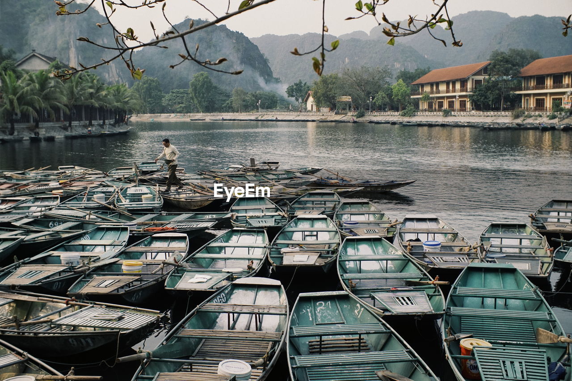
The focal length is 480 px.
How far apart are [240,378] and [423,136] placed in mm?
74509

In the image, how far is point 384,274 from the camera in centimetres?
1312

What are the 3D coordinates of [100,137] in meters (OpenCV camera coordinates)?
(-30.22, -8.60, 78.69)

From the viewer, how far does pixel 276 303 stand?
11.6 meters

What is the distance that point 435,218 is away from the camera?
19.5m

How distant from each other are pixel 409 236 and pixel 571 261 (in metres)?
5.23

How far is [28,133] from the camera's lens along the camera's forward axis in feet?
230

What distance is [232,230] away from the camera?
1761 centimetres

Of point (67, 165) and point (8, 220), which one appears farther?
point (67, 165)

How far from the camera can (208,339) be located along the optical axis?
32.7 feet

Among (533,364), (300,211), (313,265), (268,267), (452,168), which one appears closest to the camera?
(533,364)

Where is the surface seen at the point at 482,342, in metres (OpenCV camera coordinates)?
(3.83, 2.97, 9.40)

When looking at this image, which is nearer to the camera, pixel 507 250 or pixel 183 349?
pixel 183 349

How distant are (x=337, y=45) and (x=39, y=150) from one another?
61.9 metres

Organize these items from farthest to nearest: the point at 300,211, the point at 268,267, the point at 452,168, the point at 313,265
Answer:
the point at 452,168
the point at 300,211
the point at 268,267
the point at 313,265

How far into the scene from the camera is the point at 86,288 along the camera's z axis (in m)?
12.5

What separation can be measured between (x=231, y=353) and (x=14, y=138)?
6857cm

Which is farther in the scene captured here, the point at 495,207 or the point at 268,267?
the point at 495,207

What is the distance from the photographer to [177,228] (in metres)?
18.5

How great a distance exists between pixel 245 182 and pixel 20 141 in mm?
51468

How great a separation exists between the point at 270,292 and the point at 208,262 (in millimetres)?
3662

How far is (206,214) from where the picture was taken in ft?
69.7

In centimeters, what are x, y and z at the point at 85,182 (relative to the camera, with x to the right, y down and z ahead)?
(-1217, -51, 2922)
